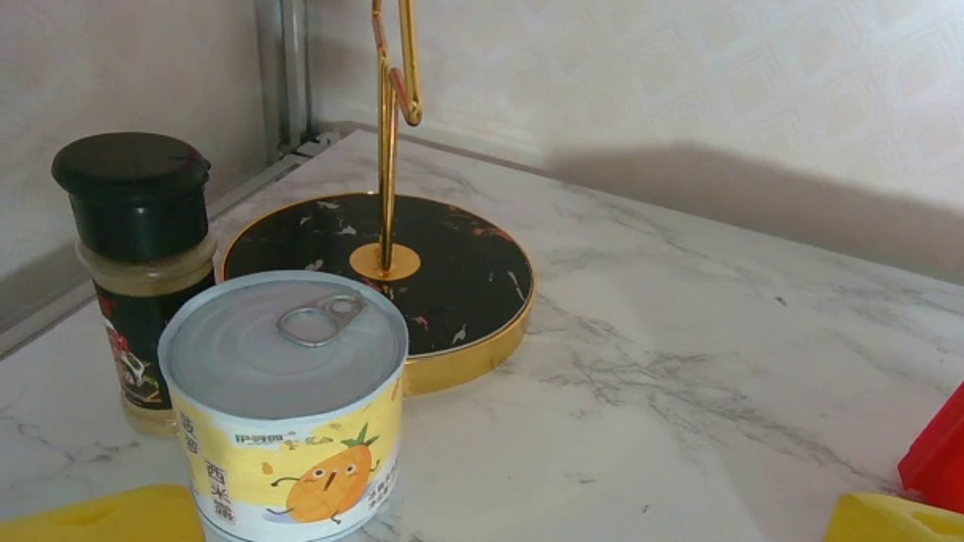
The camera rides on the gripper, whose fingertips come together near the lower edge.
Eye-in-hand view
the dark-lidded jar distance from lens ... 17.7 cm
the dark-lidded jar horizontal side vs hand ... Left
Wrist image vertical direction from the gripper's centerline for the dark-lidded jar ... Up
